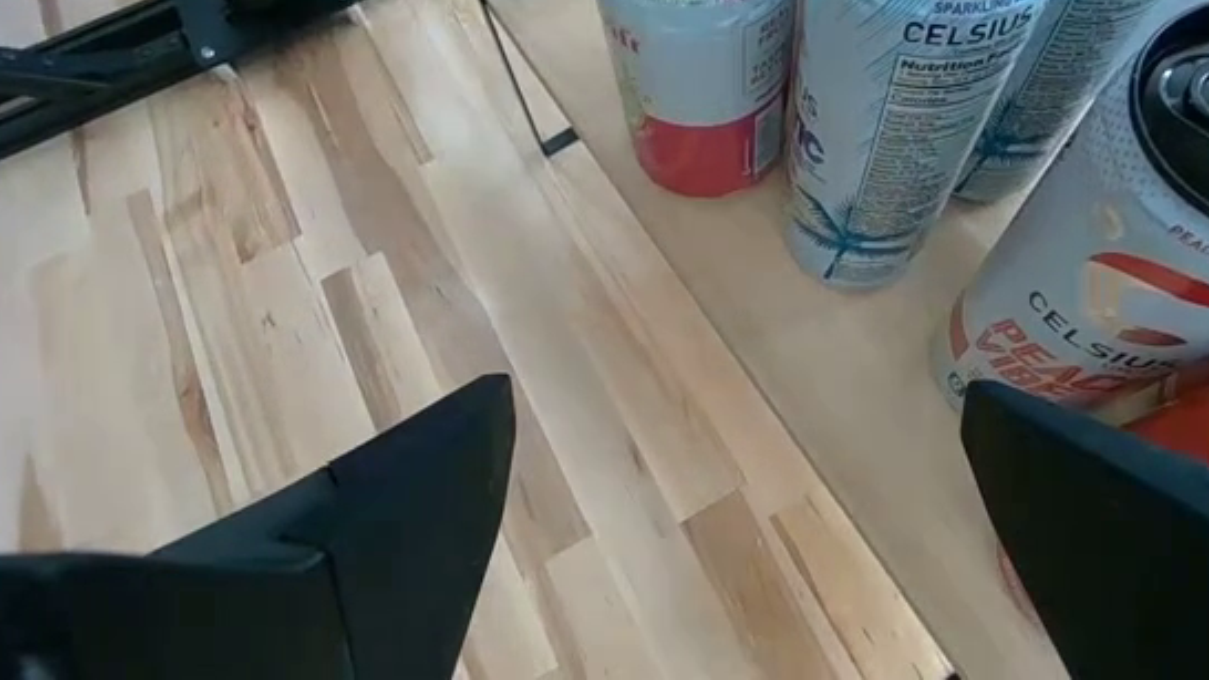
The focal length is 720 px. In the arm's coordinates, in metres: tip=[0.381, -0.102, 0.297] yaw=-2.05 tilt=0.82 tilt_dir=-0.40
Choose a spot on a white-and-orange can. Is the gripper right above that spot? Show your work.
White-and-orange can: at (1174, 215)
Where the gripper would land: (760, 568)
Gap right in the image ≈ 0.075 m
Gap up in the image ≈ 0.035 m
Image right, in the arm's axes = (cos(yaw), sin(yaw)) = (cos(-2.05), sin(-2.05)) = (-0.461, -0.887)
Image up, in the arm's axes = (-sin(yaw), cos(yaw)) = (0.887, -0.461)
Move = gap right × image right + gap up × image up = 0.075 × (-0.461, -0.887) + 0.035 × (0.887, -0.461) = (-0.004, -0.083) m
Goal = tip + move = (0.381, -0.102) + (-0.004, -0.083) = (0.377, -0.185) m
Length of the move = √((-0.004)² + (-0.083)²) = 0.083 m
Lined up (within 0.02 m)? 0.083 ≥ 0.02, so no
